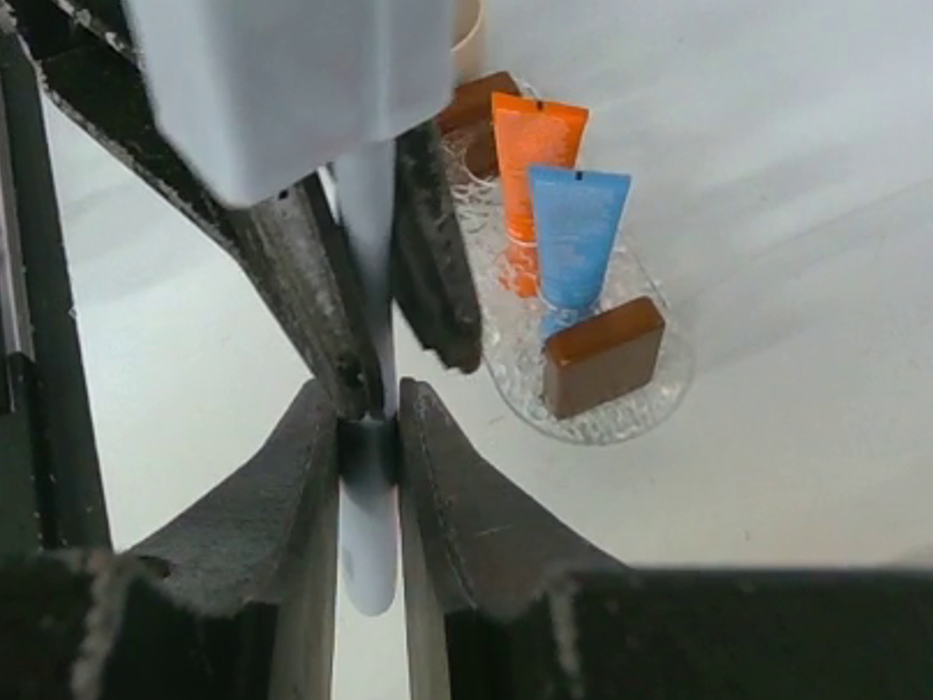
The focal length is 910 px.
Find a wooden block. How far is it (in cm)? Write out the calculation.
Location: (601, 359)
Opposite edges: (542, 383), (662, 334)
Apparent span = √((662 − 542)² + (383 − 334)²) = 130 px
Real span ≈ 6.5 cm
Distance = focal length × real span / apparent span = 910 × 6.5 / 130 = 45.5 cm
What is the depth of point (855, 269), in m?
0.53
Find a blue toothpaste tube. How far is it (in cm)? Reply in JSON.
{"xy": [576, 204], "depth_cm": 40.9}
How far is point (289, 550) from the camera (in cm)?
7.9
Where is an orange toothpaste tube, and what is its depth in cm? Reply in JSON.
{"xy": [539, 130], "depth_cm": 43.0}
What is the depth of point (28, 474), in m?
0.55
